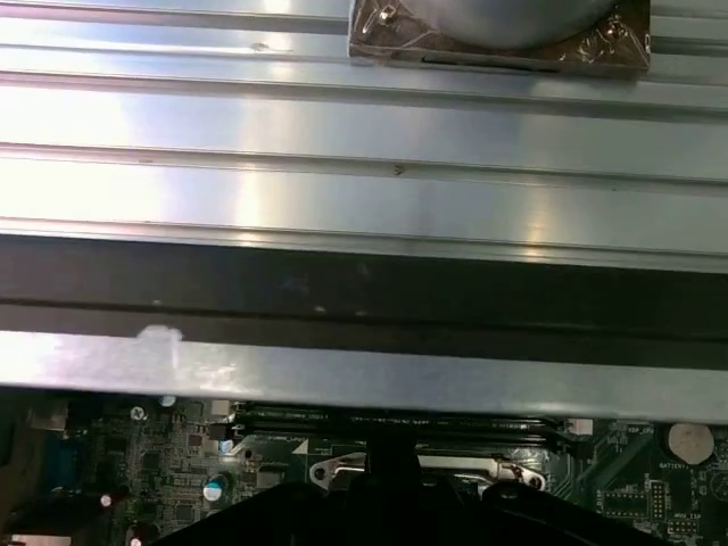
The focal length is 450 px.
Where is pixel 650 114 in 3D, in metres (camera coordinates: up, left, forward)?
(0.089, -0.158, 0.244)

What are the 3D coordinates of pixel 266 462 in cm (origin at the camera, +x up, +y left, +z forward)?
(-8.1, 4.1, 19.7)

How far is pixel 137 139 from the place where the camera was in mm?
238

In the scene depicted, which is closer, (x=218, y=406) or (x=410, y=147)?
(x=218, y=406)

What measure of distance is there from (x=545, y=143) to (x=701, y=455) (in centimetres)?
16.4

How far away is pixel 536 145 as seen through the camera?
24.1cm

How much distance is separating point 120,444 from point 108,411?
1.5 cm

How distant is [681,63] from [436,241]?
0.170m

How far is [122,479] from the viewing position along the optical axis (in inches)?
7.71

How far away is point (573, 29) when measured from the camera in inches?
9.11

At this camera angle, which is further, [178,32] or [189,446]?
[178,32]

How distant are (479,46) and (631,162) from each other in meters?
0.103

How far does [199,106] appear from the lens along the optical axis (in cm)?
24.0

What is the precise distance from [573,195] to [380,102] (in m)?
0.115

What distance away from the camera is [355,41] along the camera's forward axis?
234 millimetres

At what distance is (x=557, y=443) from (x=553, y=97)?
0.580 ft

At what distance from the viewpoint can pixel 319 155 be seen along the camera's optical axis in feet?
0.782

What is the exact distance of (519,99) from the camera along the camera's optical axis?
242mm

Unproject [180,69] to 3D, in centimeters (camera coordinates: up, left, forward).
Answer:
(11.2, 9.8, 24.1)

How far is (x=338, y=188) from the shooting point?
0.240 m

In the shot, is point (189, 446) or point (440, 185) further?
point (440, 185)
